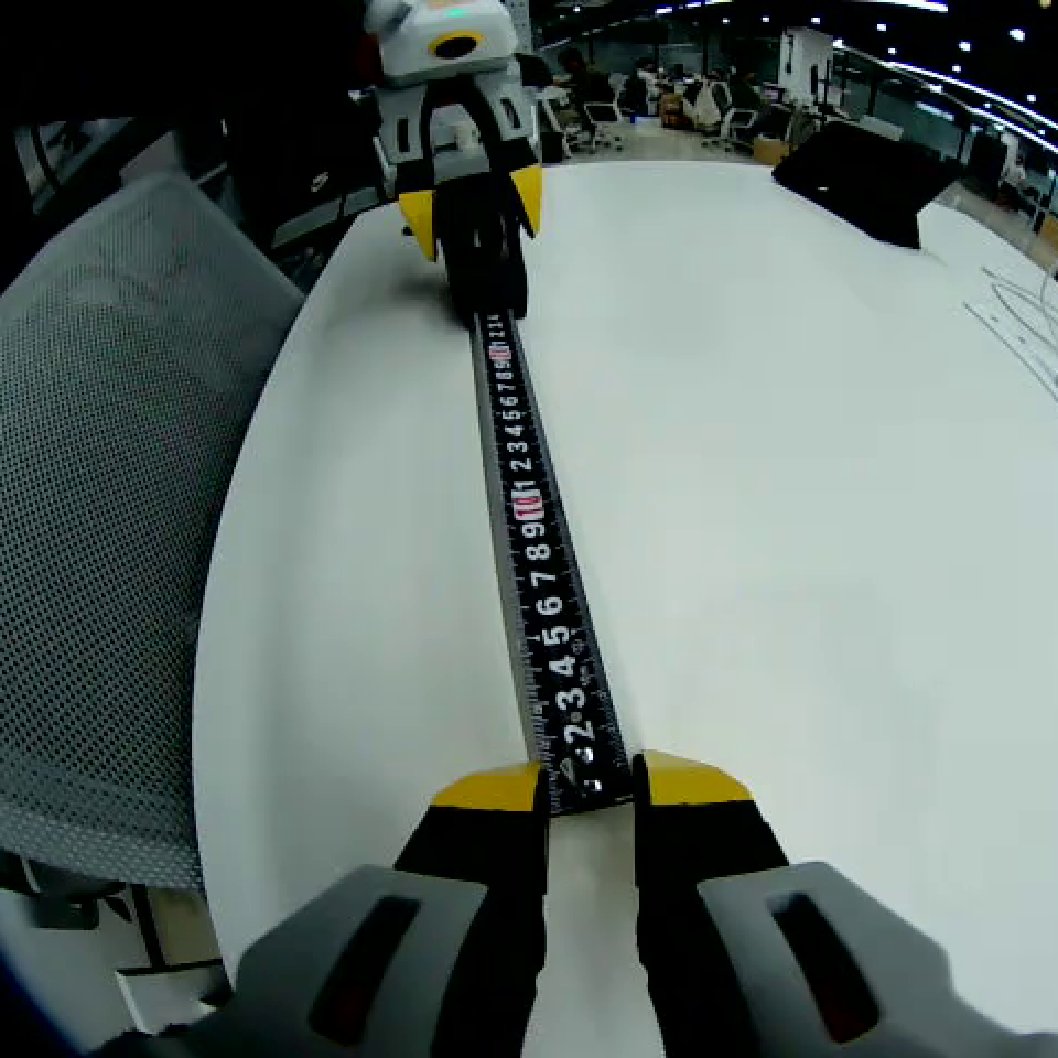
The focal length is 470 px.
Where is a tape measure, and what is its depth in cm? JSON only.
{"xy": [563, 688], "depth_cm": 13.2}
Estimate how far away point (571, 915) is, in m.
0.103
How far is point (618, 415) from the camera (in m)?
0.203
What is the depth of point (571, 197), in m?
0.395
